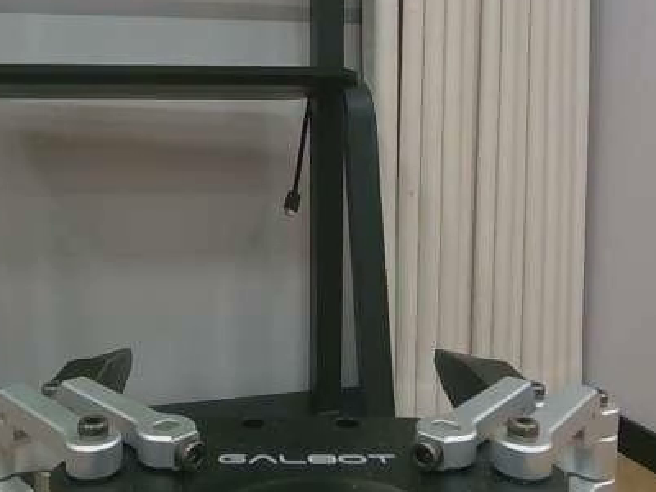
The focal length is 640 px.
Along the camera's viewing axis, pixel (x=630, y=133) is 40.2 in out.
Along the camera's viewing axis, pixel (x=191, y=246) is 40.3 in out.
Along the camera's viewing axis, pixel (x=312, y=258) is 38.7 in out.
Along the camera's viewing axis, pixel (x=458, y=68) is 39.1 in out.
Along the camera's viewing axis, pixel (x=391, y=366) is 31.7 in out.
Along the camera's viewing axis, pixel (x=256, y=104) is 39.9 in out.
